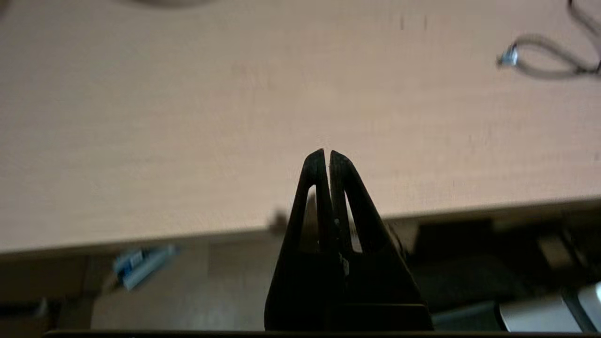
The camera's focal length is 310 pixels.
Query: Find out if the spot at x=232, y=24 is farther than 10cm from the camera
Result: yes
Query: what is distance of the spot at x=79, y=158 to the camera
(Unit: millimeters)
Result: 280mm
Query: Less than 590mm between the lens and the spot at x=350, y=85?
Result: yes
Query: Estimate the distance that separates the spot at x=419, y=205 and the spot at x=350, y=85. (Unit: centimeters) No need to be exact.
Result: 13cm
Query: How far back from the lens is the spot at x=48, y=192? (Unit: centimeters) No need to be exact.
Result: 27cm
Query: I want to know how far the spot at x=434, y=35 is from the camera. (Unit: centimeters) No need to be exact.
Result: 31cm
